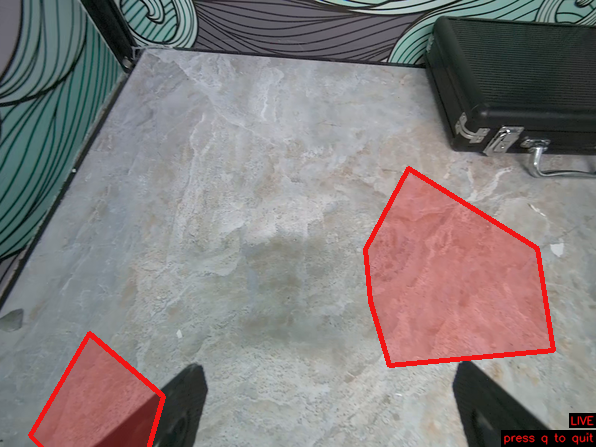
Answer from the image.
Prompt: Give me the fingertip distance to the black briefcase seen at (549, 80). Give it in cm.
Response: 42.6 cm

